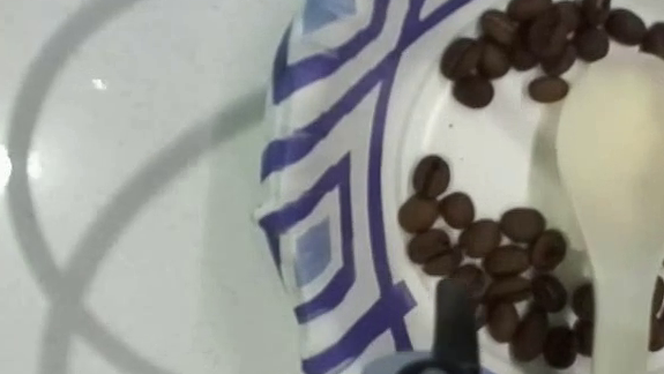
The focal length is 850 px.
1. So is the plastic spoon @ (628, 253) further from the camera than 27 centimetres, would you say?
No
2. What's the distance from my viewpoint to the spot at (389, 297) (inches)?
7.6 inches
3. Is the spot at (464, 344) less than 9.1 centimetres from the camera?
No
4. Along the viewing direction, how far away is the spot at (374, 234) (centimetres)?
19.4 centimetres
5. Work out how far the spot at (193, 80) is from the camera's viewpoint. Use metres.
0.205 metres
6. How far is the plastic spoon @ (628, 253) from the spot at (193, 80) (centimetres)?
11.1 centimetres
